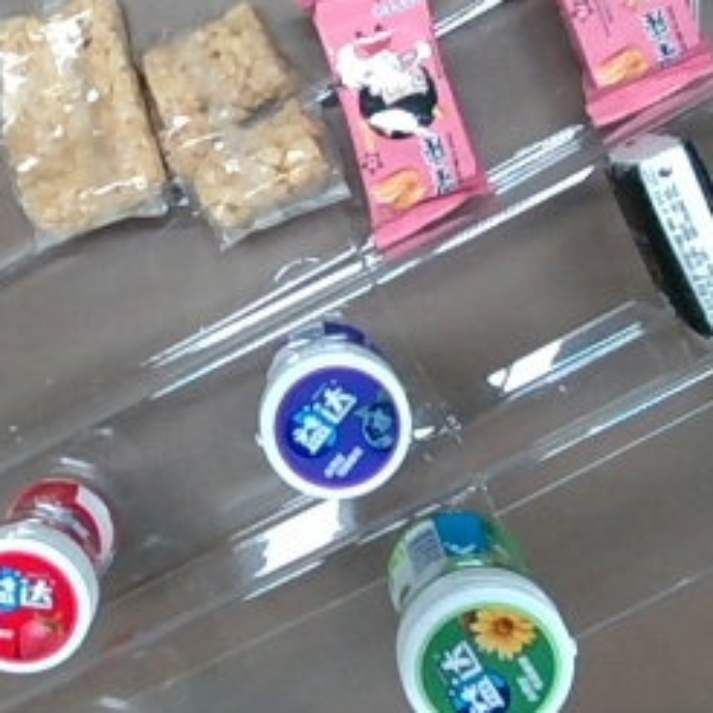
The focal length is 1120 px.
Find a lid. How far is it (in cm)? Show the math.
Position in the image: (482, 644)
Endpoints: (398, 656), (575, 656)
Span in pixels = 575 - 398 = 177 px
Actual span ≈ 5.5 cm
Depth = focal length × actual span / span in pixels = 1120 × 5.5 / 177 = 34.8 cm
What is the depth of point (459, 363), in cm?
56.6
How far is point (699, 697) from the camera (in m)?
0.594
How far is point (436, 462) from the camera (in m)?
0.574
